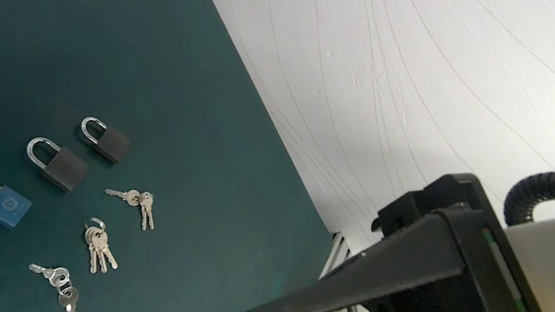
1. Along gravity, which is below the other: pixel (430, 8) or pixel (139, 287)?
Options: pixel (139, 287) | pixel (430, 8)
pixel (139, 287)
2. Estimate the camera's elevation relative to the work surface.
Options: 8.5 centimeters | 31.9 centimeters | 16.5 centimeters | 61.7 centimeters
31.9 centimeters
